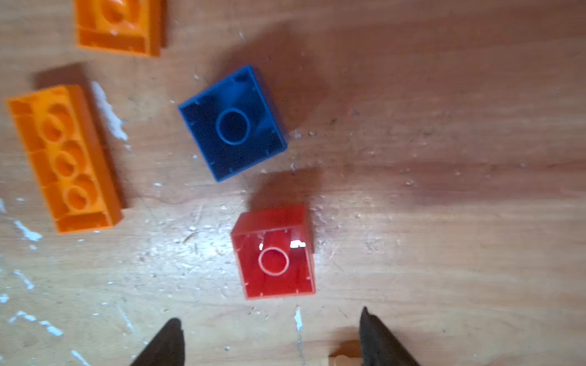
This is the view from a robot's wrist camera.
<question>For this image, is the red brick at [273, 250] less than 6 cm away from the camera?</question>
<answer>No</answer>
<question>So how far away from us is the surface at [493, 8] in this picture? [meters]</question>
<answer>0.110 m</answer>
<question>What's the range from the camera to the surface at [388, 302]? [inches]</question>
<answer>6.0 in</answer>
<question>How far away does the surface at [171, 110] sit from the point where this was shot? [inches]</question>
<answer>5.0 in</answer>
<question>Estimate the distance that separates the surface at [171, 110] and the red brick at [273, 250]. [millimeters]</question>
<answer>78 mm</answer>
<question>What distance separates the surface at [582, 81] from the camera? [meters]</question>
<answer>0.117 m</answer>
